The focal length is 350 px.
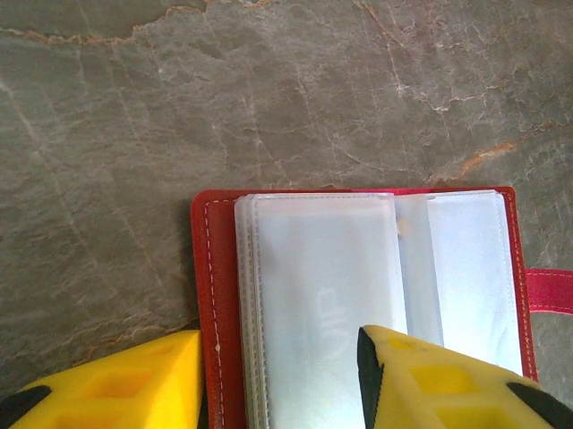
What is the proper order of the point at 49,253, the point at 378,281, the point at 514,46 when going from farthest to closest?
the point at 514,46 → the point at 378,281 → the point at 49,253

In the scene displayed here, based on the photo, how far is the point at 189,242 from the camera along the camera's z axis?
0.317 ft

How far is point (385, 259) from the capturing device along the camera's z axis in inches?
4.73

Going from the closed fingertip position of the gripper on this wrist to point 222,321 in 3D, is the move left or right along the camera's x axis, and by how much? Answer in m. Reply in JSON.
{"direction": "left", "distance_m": 0.017}

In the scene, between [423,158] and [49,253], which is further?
[423,158]

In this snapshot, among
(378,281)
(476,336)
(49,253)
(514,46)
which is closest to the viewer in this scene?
(49,253)

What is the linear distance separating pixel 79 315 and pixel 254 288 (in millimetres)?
43

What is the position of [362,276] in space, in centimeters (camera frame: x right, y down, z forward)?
(2.6, 2.0, 11.4)

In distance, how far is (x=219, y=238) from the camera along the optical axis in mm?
97

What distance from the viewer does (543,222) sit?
19.8 centimetres

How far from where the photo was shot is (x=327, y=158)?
12.3 cm

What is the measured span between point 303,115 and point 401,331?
0.082m

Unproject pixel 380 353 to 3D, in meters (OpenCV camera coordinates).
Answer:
(0.021, 0.029, 0.074)

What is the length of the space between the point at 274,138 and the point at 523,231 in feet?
0.506

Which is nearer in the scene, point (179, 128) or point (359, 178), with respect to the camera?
point (179, 128)

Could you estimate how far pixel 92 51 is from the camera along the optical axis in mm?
88

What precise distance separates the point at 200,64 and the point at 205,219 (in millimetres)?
46

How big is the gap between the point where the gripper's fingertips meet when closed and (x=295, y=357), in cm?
0.8

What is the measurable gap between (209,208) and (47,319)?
45 mm

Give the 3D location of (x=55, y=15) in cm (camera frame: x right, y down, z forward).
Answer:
(-5.5, -4.9, 8.5)

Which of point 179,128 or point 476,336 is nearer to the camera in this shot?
point 179,128

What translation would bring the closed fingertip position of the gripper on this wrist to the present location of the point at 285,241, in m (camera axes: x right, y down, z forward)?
(0.000, -0.027, 0.008)

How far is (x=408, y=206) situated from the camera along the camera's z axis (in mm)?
131

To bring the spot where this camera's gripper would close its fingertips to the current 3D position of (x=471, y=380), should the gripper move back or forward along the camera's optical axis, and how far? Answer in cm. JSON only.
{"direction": "back", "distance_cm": 3.0}

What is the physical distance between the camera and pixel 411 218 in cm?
13.2

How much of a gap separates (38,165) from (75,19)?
39 millimetres

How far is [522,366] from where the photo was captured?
160 millimetres
